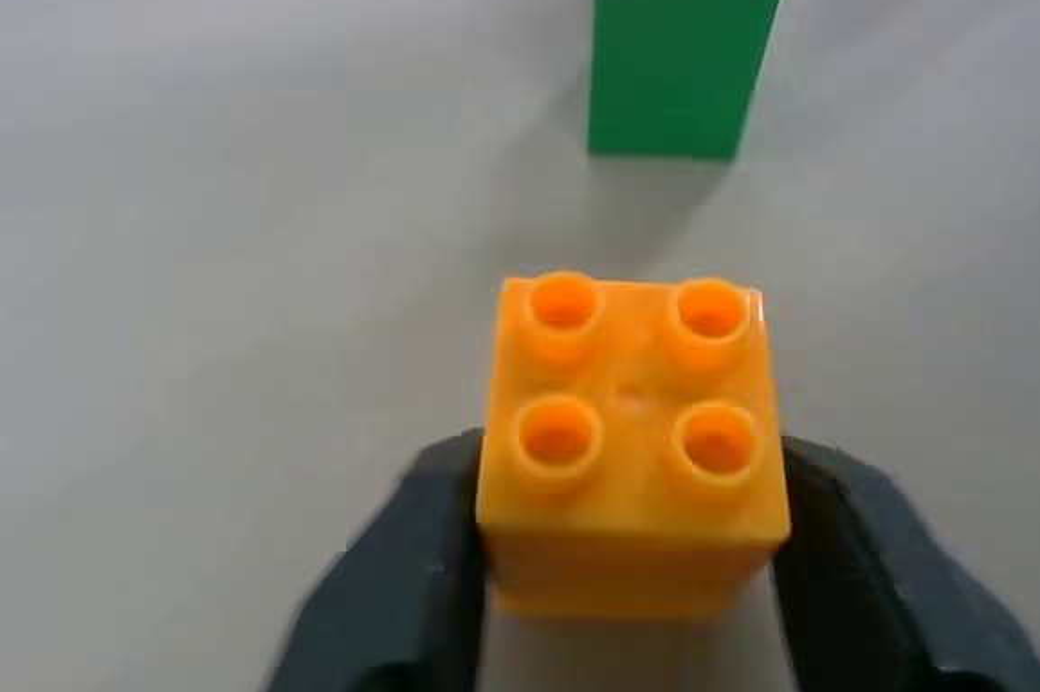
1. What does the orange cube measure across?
1.3 inches
